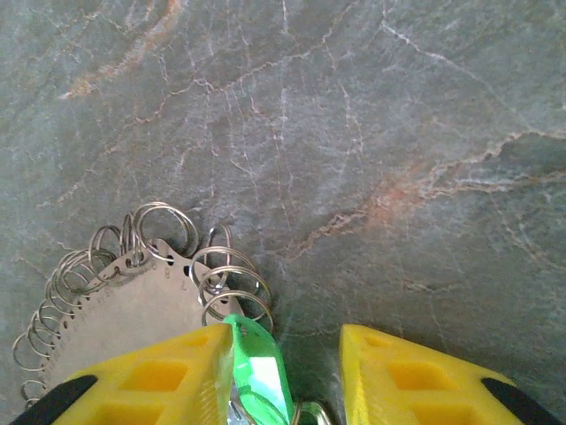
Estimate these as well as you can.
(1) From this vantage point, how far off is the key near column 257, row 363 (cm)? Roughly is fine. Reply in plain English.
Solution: The key near column 257, row 363 lies at roughly 10 cm from the camera.
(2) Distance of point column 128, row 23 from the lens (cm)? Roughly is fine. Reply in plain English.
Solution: From the viewpoint of this photo, point column 128, row 23 is 15 cm away.
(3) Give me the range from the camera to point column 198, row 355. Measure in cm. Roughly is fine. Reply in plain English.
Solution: The z-distance from the camera to point column 198, row 355 is 7 cm.
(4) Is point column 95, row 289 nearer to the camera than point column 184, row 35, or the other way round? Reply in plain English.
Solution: Measured from the camera, the closer of point column 184, row 35 and point column 95, row 289 is point column 184, row 35.
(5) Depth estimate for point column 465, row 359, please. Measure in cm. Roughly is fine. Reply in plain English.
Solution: The range from the camera to point column 465, row 359 is 8 cm.
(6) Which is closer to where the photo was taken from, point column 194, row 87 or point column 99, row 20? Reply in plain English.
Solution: Of point column 194, row 87 and point column 99, row 20, the lower depth value goes to point column 194, row 87.
